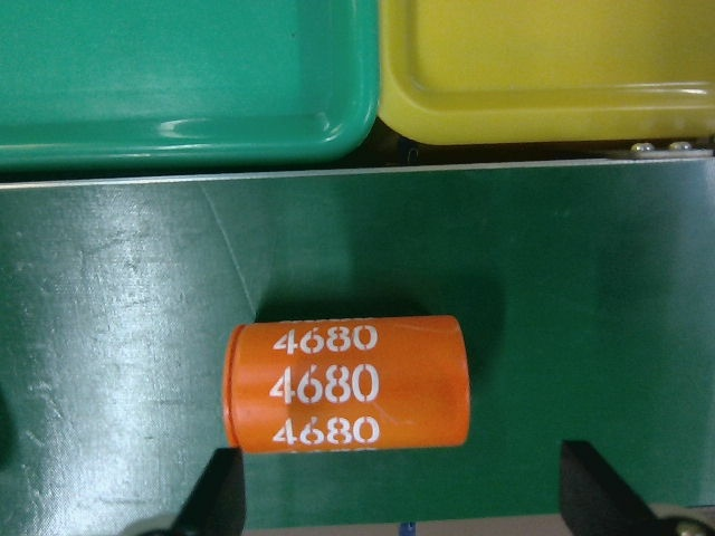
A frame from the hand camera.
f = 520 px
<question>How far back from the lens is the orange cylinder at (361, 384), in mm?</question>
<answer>171 millimetres or so.</answer>
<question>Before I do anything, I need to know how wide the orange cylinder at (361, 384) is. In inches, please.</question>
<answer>Close to 1.7 inches.</answer>
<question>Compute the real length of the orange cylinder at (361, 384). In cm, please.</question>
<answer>I'd put the orange cylinder at (361, 384) at 8.2 centimetres.</answer>
